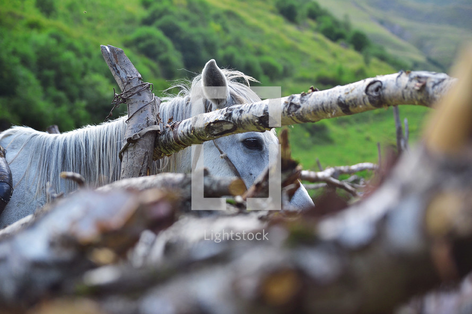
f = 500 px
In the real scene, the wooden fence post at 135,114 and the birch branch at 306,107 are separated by 0.69m, point to point.
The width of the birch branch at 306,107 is 0.09m.
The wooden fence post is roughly 0.12m across.
